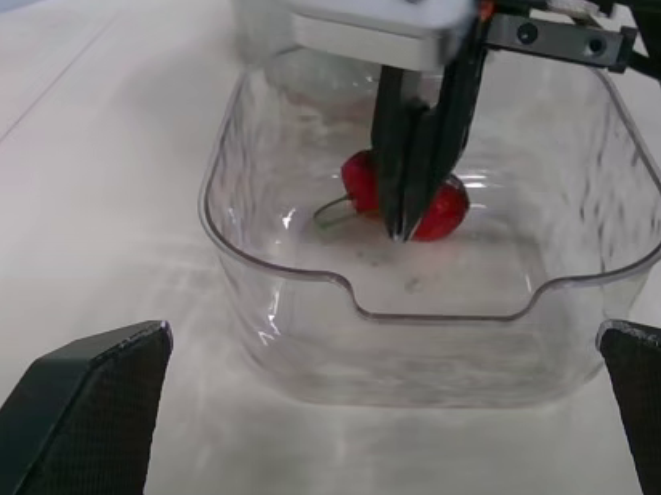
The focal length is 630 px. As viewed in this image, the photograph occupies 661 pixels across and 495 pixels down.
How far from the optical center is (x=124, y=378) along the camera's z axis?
3.12 inches

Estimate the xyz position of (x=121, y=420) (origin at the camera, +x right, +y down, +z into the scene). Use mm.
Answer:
(-26, 21, 77)

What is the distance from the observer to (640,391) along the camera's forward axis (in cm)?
8.8

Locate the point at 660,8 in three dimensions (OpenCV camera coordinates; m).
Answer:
(0.081, -0.059, 0.159)

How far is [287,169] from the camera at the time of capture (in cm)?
32.8

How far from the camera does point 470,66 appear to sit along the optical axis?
0.671ft

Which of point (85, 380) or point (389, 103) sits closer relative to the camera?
point (85, 380)

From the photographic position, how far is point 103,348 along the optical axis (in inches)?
3.12

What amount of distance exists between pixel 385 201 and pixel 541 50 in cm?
9.7

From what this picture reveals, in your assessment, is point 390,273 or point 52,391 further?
point 390,273

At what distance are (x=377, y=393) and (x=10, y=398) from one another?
0.181 metres

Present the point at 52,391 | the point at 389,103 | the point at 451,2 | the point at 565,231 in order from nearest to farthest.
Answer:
the point at 52,391 → the point at 451,2 → the point at 389,103 → the point at 565,231

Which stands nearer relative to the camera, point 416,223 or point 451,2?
point 451,2

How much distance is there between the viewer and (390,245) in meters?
0.295

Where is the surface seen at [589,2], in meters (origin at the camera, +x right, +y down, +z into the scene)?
(0.066, -0.062, 0.164)

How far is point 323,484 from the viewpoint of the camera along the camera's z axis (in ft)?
0.686

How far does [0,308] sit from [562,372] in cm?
23.9

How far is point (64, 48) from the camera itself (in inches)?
18.68

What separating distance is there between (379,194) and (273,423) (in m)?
0.102

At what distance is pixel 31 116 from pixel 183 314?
0.725 ft

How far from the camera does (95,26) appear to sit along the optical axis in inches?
19.87

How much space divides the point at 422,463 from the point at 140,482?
151mm

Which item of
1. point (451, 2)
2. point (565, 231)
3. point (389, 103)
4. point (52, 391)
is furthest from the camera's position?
point (565, 231)
